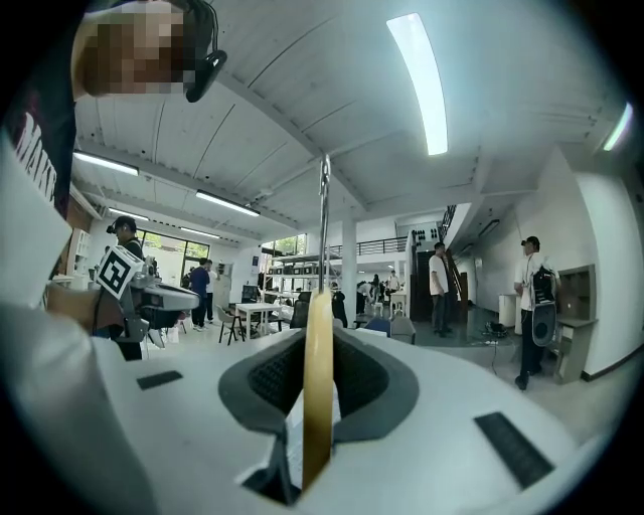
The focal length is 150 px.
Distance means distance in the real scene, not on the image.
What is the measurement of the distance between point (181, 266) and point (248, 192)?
446.8 centimetres

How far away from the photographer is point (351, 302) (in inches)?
107.89

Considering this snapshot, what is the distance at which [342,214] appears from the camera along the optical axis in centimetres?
315.3

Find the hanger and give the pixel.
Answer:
[318, 382]

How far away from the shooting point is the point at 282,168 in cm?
197.0

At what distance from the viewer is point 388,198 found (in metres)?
2.60

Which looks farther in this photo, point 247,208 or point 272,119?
point 247,208

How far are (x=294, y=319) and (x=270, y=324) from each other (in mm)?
1613

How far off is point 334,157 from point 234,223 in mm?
3484

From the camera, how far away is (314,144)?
1.55 m

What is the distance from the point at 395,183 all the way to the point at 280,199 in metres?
2.11

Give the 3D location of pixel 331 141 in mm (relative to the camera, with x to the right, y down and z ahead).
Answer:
(104, -1312, 1507)

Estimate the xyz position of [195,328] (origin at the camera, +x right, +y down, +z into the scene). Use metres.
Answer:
(-2.853, 1.651, 2.631)

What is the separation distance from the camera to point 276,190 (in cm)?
251.3

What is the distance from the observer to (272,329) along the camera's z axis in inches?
132.47

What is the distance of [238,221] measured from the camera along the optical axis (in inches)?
151.05

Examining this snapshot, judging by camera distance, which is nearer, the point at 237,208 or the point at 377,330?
the point at 377,330

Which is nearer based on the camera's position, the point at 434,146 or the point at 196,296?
the point at 196,296
